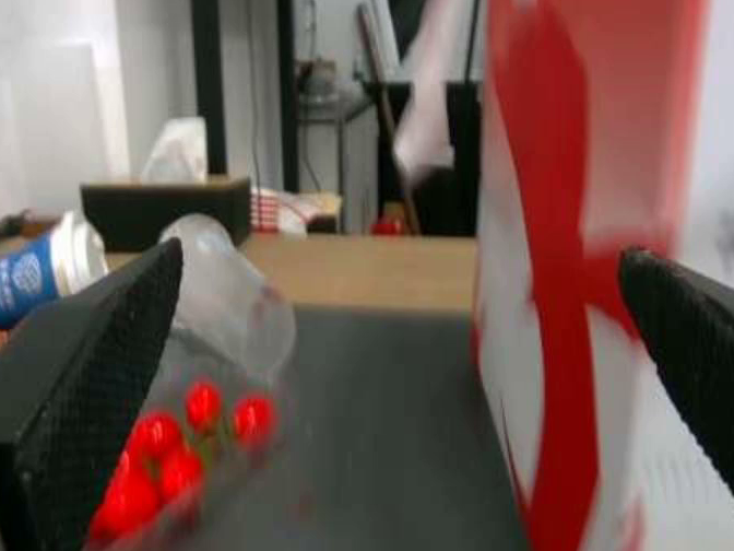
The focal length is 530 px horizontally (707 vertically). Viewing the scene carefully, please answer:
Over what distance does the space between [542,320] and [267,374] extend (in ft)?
0.926

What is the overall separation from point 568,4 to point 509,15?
60mm

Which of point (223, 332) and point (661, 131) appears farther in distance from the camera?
point (223, 332)

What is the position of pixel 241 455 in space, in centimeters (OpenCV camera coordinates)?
(-8.2, 8.9, 35.5)

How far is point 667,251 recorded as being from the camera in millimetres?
161

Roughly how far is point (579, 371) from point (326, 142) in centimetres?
174.3

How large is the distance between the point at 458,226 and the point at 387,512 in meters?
2.719

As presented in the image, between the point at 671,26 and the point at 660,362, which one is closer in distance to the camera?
the point at 660,362

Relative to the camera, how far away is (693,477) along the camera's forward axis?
177 mm

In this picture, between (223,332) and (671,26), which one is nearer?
(671,26)

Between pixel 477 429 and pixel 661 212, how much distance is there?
0.256 metres

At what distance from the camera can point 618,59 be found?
0.570 ft

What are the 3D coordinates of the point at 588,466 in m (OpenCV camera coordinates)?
(0.083, 0.054, 0.205)

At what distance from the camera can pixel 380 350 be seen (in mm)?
506

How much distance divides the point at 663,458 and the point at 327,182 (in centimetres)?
179.8

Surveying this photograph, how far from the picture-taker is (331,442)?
0.386m

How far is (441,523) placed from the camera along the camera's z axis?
31.9 cm

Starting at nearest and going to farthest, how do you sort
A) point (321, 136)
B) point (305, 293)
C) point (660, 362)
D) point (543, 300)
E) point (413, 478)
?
point (660, 362)
point (543, 300)
point (413, 478)
point (305, 293)
point (321, 136)

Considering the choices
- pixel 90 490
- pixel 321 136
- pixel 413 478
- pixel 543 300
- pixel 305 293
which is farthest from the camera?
pixel 321 136

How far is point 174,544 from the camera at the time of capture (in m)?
0.305

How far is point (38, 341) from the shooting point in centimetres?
8.2

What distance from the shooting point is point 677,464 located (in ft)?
0.576

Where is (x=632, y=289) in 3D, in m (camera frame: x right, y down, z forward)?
(0.057, 0.002, 0.115)
